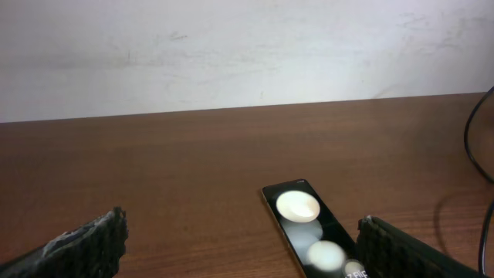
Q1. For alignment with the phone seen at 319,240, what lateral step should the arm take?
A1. right 3.3 inches

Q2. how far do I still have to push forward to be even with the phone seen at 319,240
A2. 5.3 inches

